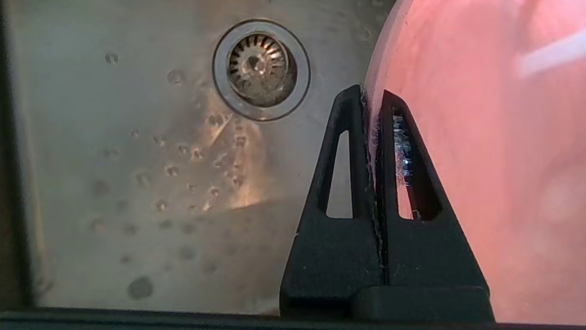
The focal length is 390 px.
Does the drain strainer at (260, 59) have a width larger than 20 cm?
No
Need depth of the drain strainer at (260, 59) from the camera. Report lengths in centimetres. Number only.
43.8
